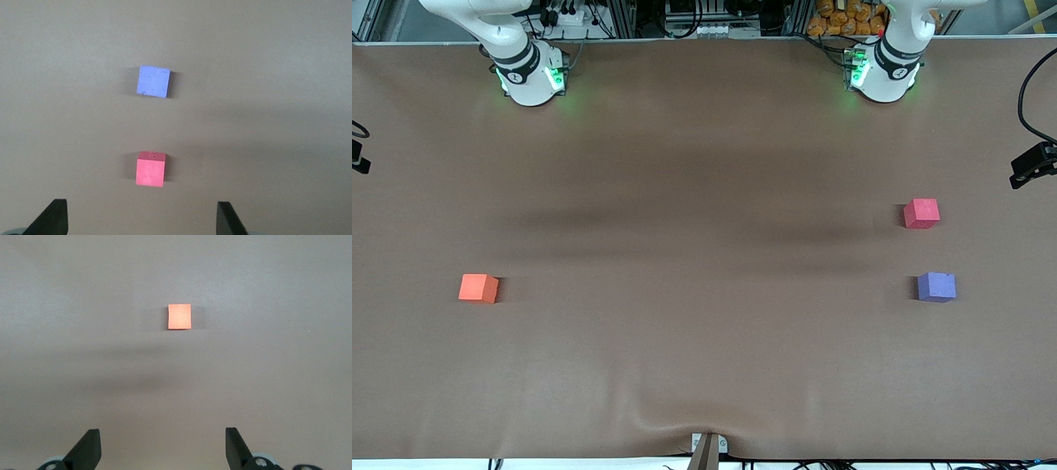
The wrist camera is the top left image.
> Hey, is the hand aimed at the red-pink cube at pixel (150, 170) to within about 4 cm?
no
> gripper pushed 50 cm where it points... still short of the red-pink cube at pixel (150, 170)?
no
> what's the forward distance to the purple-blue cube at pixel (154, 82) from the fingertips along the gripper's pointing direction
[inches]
14.4
